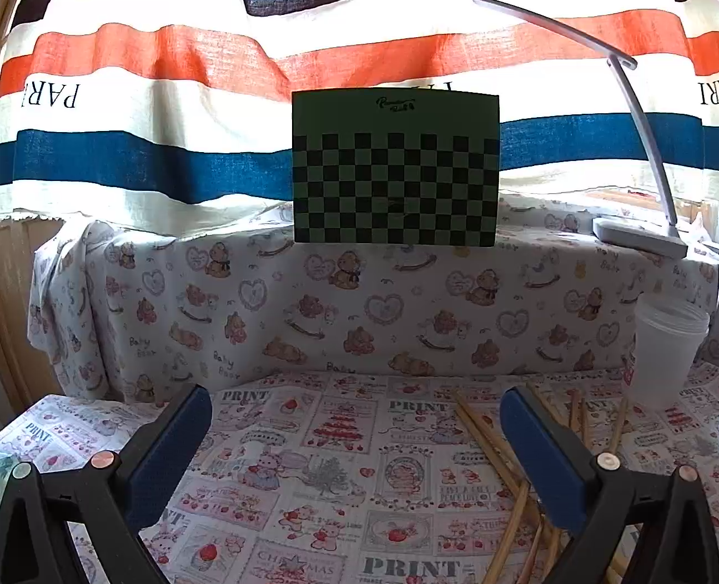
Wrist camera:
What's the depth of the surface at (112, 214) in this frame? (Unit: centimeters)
Maybe 30.3 cm.

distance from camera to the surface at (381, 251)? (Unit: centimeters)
30.7 cm or so.

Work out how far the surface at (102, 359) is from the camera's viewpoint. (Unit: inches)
Somewhere near 15.0 in.

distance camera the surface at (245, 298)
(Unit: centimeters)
It's about 33.2 cm away.

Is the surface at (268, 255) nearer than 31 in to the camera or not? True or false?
True

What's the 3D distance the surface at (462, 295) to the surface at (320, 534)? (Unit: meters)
~0.239 m

